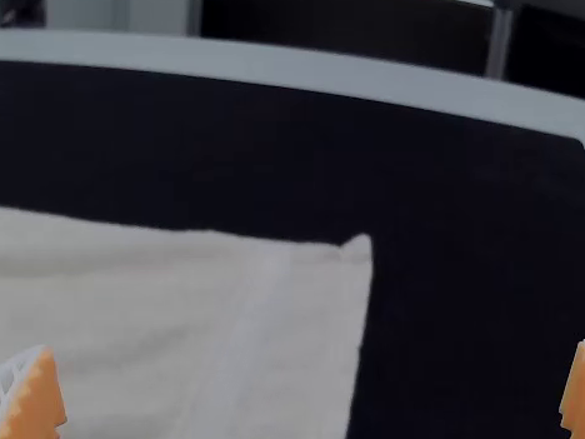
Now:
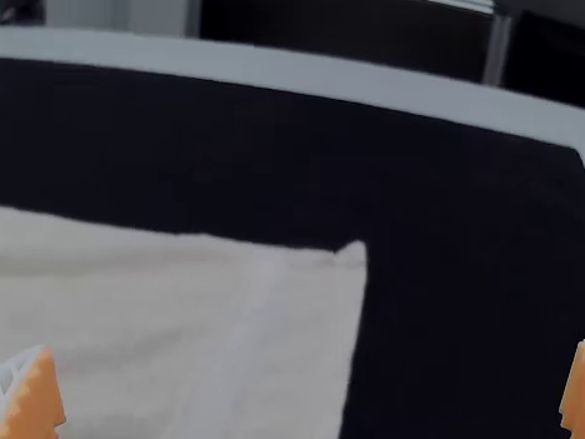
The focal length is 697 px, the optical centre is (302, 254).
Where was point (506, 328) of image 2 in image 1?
[513, 319]
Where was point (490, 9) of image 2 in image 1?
[491, 2]
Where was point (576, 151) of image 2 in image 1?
[580, 142]
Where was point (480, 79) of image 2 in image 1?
[483, 72]
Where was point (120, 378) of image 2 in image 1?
[126, 376]
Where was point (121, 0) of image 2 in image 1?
[122, 1]
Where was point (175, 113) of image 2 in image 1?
[178, 111]
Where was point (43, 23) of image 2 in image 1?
[43, 25]
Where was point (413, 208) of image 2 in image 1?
[417, 201]
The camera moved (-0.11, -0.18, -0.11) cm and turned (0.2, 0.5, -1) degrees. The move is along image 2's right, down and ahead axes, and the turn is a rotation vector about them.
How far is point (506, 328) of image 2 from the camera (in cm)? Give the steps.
In image 1: (513, 319)
Lens distortion: too large to triangulate
Depth by eye: about 47.5 cm
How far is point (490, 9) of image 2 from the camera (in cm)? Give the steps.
In image 1: (491, 2)
Lens distortion: too large to triangulate
Depth by eye: about 148.5 cm
